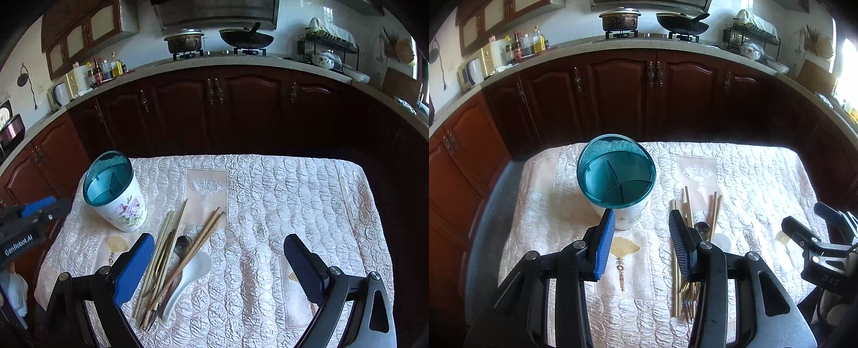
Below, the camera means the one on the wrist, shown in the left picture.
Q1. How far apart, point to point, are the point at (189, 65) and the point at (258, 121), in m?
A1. 0.487 m

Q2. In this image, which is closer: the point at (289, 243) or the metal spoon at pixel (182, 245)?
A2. the point at (289, 243)

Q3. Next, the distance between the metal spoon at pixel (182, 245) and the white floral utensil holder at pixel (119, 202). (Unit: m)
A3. 0.137 m

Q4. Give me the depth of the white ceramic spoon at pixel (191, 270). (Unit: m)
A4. 0.262 m

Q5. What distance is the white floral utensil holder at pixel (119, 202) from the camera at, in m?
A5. 0.255 m

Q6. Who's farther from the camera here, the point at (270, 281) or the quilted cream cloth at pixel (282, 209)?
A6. the quilted cream cloth at pixel (282, 209)

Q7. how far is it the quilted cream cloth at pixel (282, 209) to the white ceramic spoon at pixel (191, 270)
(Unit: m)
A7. 0.217 m

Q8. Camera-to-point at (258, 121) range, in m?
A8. 0.861 m

